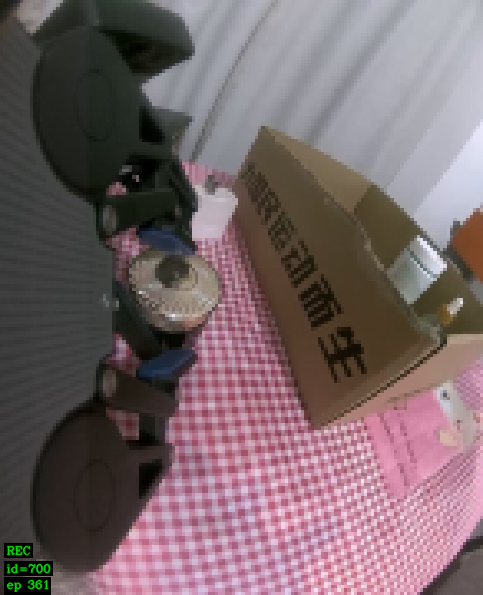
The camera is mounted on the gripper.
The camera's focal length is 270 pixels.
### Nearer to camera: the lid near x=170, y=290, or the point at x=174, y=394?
It looks like the point at x=174, y=394 is nearer.

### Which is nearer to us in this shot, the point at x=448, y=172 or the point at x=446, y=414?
The point at x=446, y=414 is closer.

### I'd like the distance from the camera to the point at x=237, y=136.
Somewhere near 114.2 centimeters.

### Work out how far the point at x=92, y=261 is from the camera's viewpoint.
Close to 5.1 centimeters.

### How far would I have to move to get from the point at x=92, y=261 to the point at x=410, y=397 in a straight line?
~27.1 centimeters

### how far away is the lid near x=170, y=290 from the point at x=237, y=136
My estimate is 126.2 centimeters.

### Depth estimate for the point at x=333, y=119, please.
The camera is 112.8 centimeters from the point at x=333, y=119.

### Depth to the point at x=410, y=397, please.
Close to 22.6 centimeters.

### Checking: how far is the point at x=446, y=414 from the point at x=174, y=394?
Close to 34.2 centimeters.

